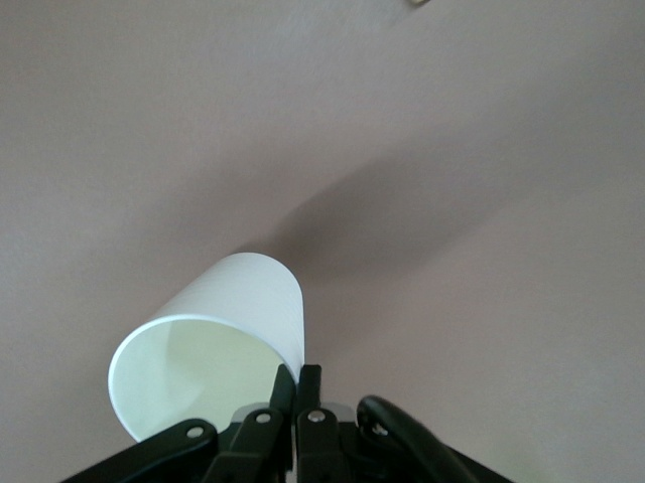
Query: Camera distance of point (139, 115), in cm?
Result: 22.8cm
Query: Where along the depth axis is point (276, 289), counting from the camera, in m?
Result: 0.190m
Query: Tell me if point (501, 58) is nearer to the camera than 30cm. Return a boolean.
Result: True
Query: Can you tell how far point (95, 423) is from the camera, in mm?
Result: 300mm
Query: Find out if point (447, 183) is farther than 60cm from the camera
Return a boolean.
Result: False
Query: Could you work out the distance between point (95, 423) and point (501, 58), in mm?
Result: 381mm
